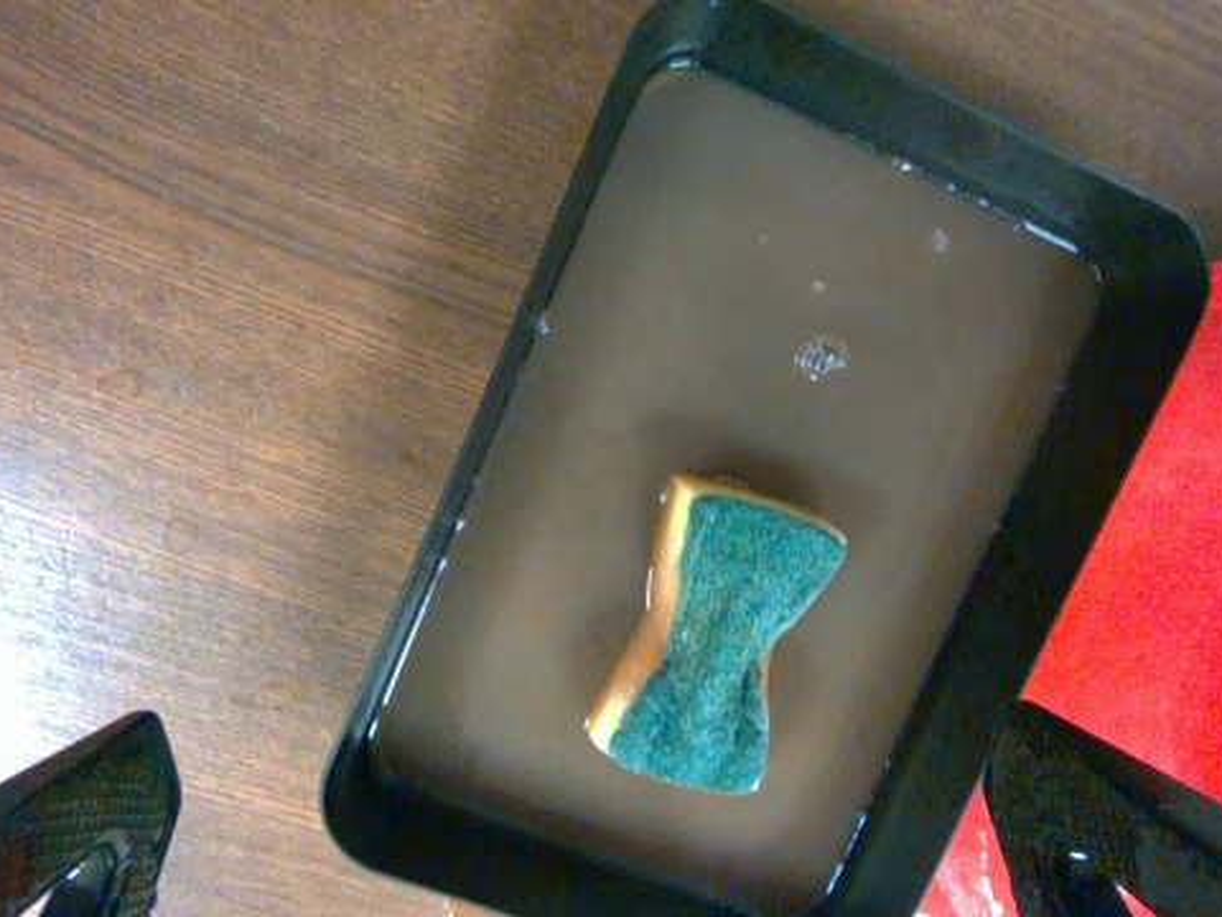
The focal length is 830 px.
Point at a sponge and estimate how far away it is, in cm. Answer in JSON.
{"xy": [747, 548], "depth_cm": 24.9}
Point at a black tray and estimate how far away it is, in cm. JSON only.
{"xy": [423, 841], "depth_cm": 26.4}
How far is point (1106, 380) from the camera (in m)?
0.265
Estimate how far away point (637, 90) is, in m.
0.259
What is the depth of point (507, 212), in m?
0.263
